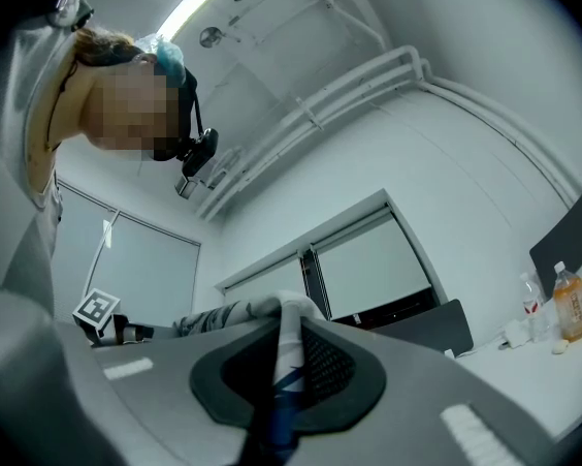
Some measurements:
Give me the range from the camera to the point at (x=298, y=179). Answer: about 159 centimeters
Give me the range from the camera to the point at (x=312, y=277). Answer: about 126 centimeters
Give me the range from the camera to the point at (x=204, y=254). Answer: about 200 centimeters
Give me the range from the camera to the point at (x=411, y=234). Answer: about 80 centimeters
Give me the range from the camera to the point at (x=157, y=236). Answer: about 162 centimeters
